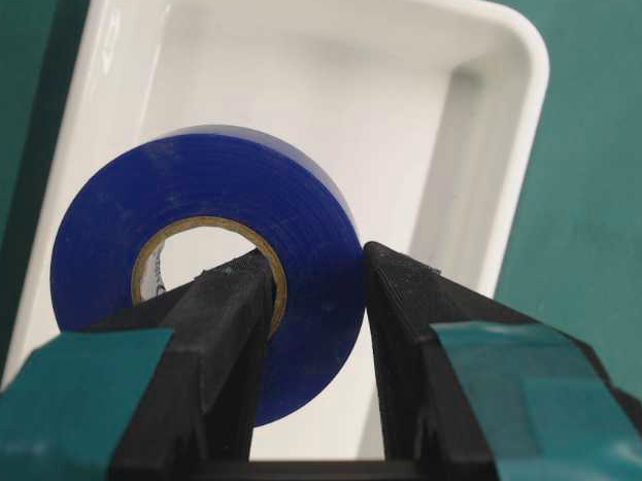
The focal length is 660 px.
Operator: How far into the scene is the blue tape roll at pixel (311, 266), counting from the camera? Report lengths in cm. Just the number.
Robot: 15.0
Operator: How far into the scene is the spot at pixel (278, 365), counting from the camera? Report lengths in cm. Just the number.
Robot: 15.6
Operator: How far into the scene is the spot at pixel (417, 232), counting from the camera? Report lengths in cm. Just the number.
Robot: 35.7
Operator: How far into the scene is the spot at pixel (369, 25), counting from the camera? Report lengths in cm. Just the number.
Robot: 33.4
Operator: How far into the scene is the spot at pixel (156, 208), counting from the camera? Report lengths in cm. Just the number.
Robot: 14.4
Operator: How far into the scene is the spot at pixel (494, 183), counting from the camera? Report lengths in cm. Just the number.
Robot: 32.3
